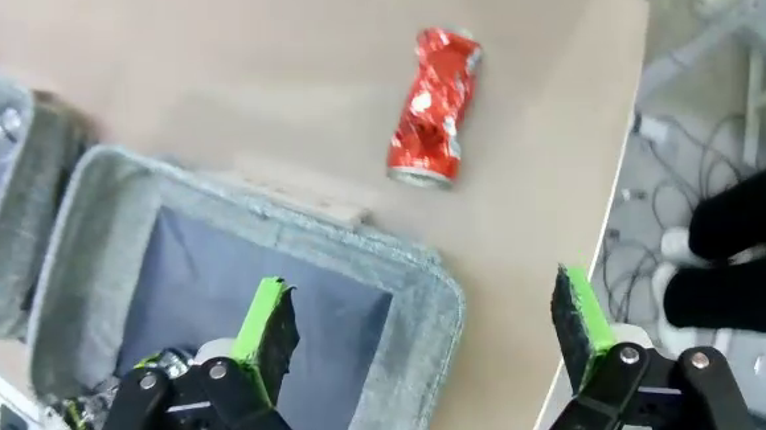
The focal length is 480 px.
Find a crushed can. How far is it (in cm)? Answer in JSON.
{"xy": [437, 107], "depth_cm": 35.4}
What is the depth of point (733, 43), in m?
1.38
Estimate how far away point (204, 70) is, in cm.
39.4
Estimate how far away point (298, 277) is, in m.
0.35
